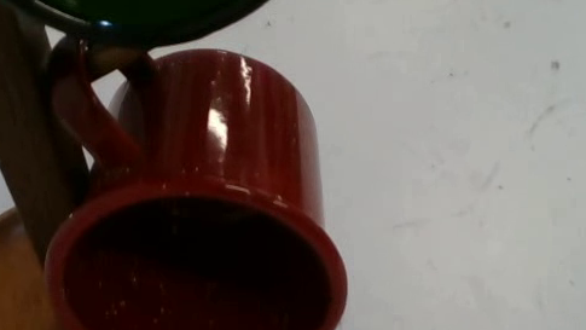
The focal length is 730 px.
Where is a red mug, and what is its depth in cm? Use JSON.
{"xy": [197, 245], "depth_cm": 31.7}
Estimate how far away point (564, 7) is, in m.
0.490
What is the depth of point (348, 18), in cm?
49.8
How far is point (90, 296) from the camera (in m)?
0.272
